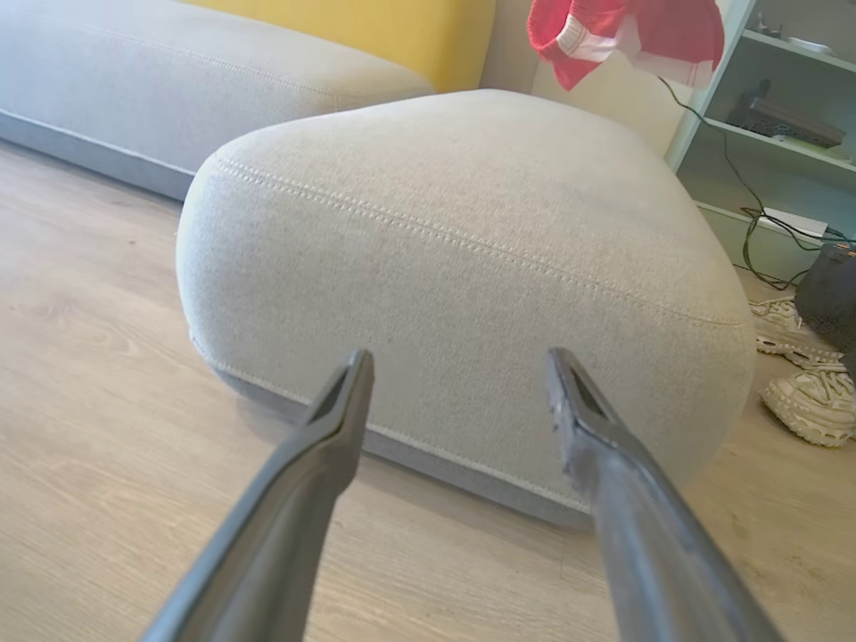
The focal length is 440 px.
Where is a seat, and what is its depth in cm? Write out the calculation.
Location: (459, 223)
Edge pixels: (198, 170), (749, 390)
Size in pixels = sqrt((749 - 198)^2 + (390 - 170)^2) = 593 px
Real size: about 52.8 cm
Distance from the camera = focal length * real size / size in pixels = 440 * 52.8 / 593 = 39.2 cm
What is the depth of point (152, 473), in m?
0.48
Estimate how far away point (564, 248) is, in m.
0.36
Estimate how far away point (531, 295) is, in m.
0.35
